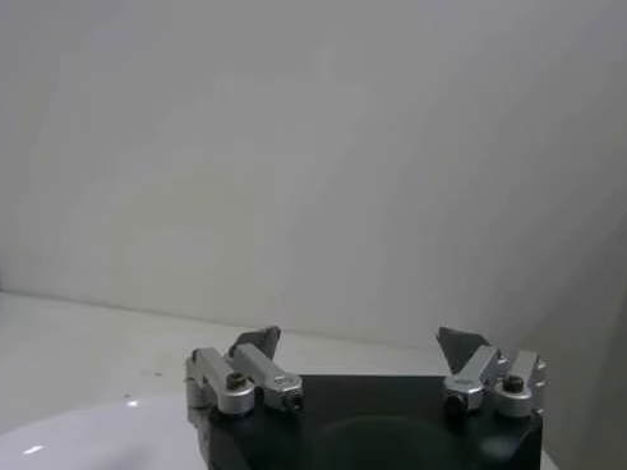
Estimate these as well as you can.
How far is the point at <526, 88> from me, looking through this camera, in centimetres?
48.4 centimetres
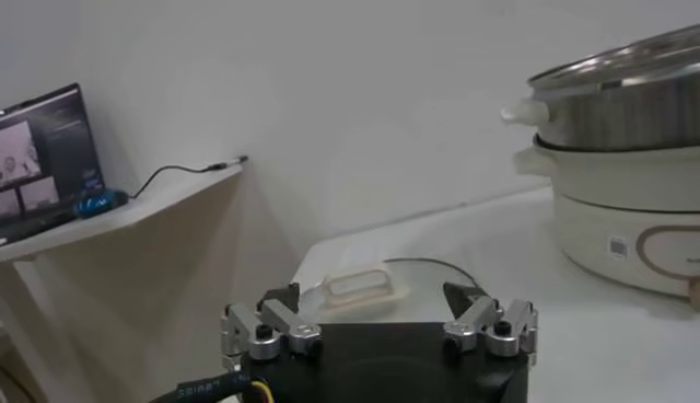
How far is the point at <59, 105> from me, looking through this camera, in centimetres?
75.7 centimetres
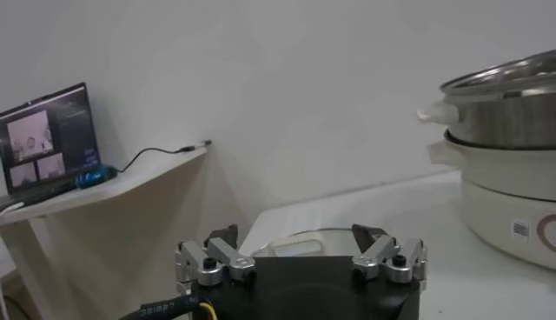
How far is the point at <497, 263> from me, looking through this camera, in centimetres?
35.2 centimetres
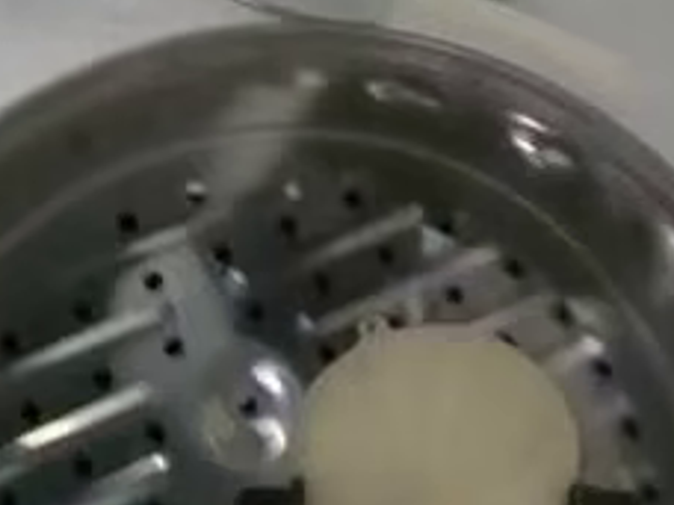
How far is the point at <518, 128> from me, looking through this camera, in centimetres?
30.9 centimetres
